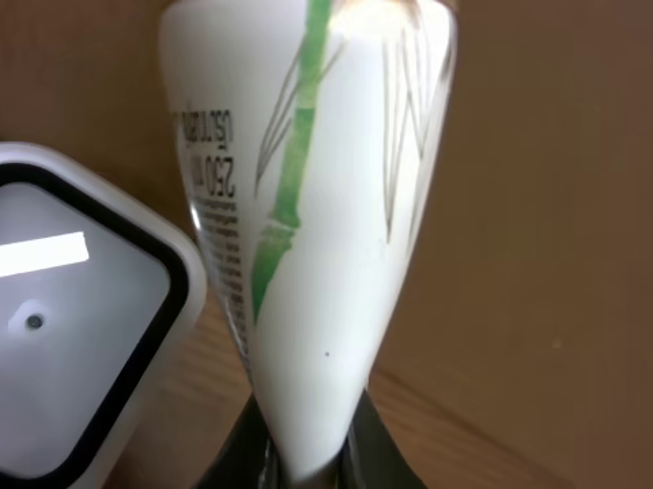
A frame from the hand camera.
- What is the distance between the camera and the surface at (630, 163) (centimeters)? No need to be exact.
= 17
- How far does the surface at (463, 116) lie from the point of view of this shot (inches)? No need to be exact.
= 7
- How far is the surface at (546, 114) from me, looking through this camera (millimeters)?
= 164
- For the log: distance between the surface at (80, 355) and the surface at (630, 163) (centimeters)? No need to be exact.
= 21
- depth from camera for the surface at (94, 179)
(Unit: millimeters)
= 143
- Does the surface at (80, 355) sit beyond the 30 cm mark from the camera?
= no
